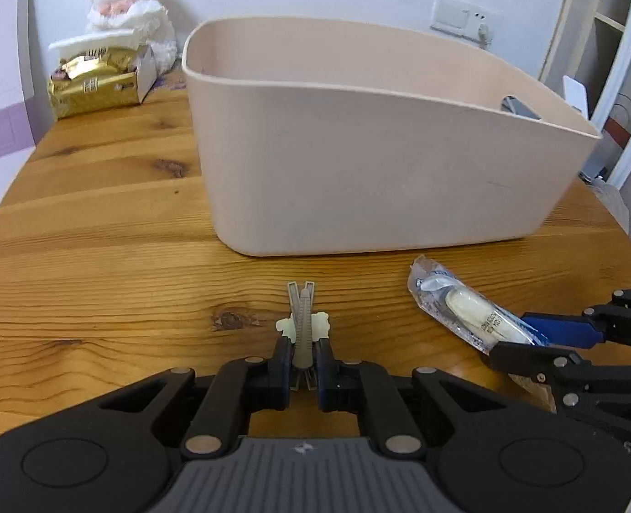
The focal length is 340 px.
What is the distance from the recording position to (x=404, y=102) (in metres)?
0.129

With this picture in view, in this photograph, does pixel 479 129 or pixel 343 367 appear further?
pixel 479 129

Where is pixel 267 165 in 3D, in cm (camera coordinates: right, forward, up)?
(-2.2, 15.0, 4.2)

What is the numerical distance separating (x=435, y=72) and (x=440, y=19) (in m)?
0.416

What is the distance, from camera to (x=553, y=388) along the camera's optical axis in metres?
0.119

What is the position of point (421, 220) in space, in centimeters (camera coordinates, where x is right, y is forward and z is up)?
(6.4, 19.8, 2.2)

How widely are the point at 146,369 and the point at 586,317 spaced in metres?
0.242

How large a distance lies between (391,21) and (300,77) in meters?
0.431

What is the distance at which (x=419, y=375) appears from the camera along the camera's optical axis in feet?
0.302

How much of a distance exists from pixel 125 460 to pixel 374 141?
0.145 m

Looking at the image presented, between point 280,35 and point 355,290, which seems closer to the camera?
point 355,290

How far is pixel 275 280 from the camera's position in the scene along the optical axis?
0.680 feet

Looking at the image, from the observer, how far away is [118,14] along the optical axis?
33.8cm

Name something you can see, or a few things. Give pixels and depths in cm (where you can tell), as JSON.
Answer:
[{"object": "gold packet", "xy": [95, 82], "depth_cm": 32.1}, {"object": "grey-brown hair clip", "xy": [303, 325]}, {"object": "round wooden table", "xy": [98, 248], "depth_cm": 20.7}, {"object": "large beige plastic bin", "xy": [371, 156], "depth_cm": 15.3}, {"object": "white plush lamb", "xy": [132, 9], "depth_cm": 33.8}]

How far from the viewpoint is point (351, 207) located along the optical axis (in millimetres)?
180

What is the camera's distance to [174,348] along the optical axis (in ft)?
0.551

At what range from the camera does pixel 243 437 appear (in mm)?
61

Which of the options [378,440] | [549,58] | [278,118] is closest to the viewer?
[378,440]
